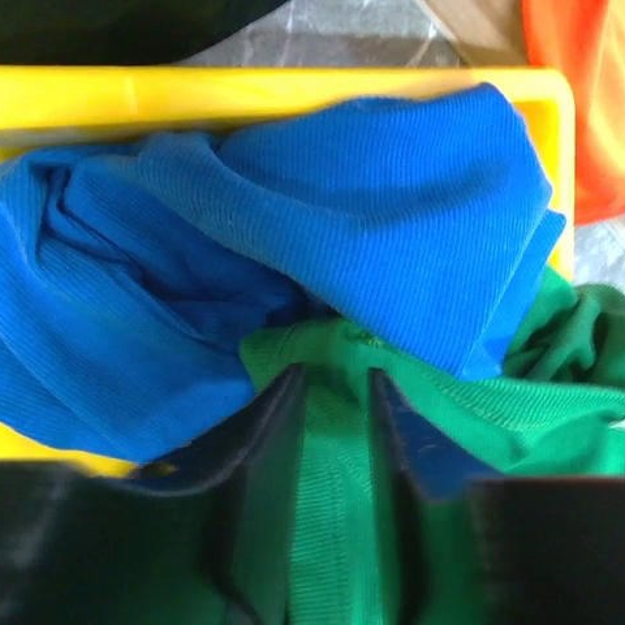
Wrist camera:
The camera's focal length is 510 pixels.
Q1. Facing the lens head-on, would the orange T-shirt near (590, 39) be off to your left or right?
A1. left

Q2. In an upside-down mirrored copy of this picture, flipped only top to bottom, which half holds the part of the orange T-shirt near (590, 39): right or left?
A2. right

